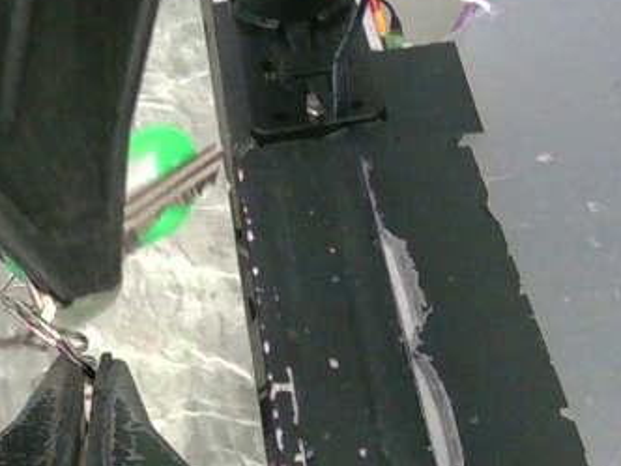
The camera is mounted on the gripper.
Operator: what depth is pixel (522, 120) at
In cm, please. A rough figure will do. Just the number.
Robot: 43
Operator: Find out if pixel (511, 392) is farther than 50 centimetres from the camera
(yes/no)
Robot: no
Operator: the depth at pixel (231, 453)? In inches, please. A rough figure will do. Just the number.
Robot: 13
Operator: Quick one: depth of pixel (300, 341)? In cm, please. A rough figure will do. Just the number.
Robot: 36
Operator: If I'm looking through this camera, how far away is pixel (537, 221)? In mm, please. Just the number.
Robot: 396
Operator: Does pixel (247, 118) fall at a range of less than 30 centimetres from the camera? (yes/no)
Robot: no
